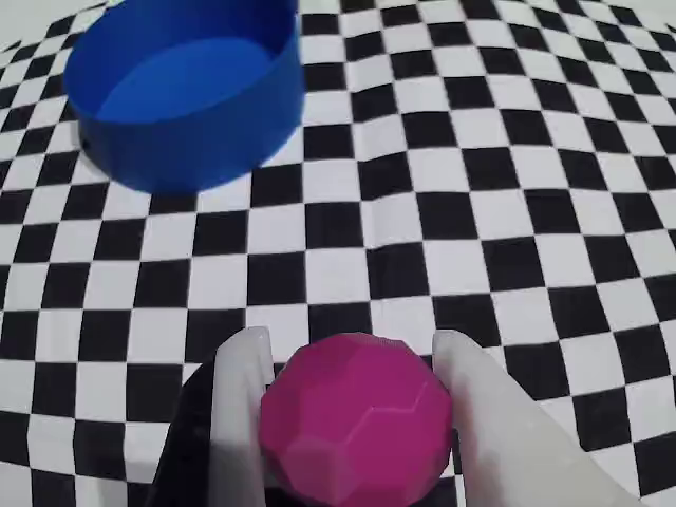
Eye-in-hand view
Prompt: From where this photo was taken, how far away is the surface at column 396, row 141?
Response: approximately 0.219 m

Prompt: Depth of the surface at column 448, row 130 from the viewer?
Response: approximately 0.222 m

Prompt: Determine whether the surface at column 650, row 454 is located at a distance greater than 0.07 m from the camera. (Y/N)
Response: Y

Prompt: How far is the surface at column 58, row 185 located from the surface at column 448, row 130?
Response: approximately 0.163 m

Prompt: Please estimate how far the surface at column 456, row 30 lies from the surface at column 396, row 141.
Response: approximately 0.077 m

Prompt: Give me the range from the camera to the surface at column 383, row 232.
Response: approximately 0.198 m

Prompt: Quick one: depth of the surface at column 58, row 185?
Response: approximately 0.207 m

